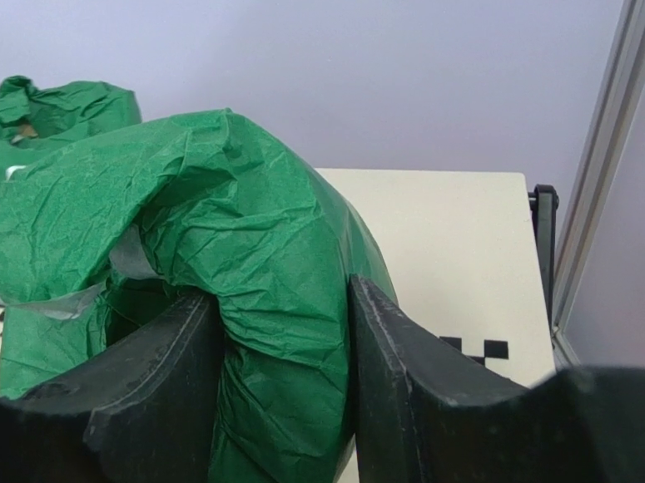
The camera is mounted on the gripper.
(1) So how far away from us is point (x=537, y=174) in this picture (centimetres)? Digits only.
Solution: 70.0
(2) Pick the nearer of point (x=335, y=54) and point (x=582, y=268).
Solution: point (x=335, y=54)
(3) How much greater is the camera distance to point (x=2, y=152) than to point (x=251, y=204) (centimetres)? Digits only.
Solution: 15.1
